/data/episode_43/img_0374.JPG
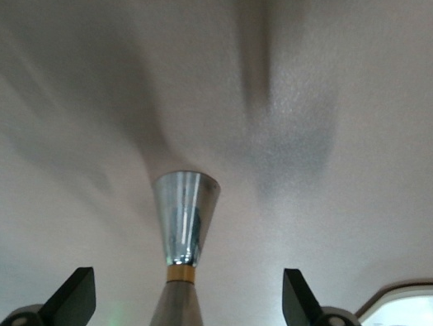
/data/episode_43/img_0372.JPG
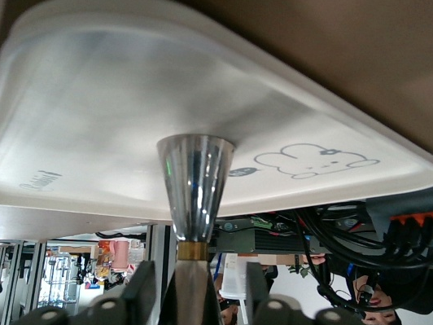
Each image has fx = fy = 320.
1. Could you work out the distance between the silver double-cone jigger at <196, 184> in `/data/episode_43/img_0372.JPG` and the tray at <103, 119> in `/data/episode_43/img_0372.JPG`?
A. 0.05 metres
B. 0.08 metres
A
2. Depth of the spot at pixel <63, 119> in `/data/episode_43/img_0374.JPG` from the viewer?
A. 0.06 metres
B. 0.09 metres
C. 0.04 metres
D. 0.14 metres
D
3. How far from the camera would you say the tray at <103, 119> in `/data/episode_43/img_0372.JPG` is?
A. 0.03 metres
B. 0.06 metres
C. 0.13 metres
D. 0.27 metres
C
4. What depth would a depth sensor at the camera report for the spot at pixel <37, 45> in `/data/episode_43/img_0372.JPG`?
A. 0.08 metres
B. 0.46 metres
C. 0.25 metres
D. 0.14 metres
A
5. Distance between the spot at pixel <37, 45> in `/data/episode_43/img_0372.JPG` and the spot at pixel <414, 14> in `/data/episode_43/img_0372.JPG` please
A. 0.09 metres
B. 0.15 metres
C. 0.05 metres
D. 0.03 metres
A
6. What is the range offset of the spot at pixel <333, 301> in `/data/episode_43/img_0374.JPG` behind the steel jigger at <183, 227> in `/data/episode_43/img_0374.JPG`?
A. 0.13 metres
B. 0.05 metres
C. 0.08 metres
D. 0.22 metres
D
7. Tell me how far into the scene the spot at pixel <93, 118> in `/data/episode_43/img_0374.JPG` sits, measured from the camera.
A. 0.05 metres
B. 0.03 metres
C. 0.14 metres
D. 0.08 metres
C
